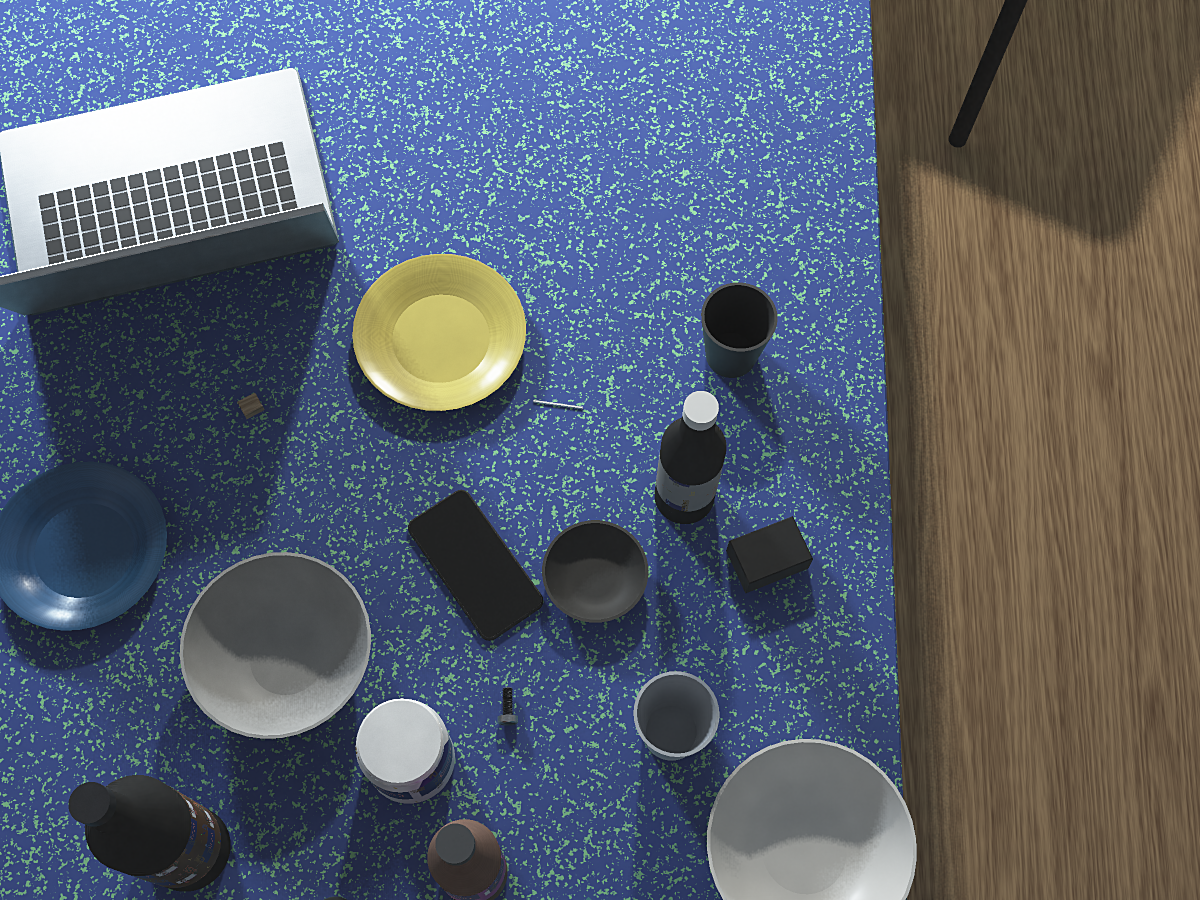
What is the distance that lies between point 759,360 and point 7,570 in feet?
2.53

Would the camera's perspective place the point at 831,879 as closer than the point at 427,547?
Yes

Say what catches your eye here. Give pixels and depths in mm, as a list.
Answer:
- bolt (507, 709): 1426 mm
- phone (475, 565): 1480 mm

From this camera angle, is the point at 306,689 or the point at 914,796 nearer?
the point at 306,689

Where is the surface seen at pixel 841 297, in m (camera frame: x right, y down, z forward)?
(0.254, -0.160, 1.598)

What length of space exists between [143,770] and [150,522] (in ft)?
0.78

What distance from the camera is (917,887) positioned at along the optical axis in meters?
1.98

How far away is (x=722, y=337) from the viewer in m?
1.57

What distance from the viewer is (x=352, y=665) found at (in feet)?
4.68

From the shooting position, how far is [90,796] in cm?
111.0

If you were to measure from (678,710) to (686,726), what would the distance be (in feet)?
0.06

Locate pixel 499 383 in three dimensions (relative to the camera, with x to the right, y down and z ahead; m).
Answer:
(-0.101, -0.067, 1.534)

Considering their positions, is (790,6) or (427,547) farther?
(790,6)

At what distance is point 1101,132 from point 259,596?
5.206ft

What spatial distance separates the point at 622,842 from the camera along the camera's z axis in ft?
4.58

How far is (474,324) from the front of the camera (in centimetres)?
157.7

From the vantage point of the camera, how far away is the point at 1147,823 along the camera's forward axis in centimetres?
200.9

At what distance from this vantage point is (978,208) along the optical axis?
233.7 cm
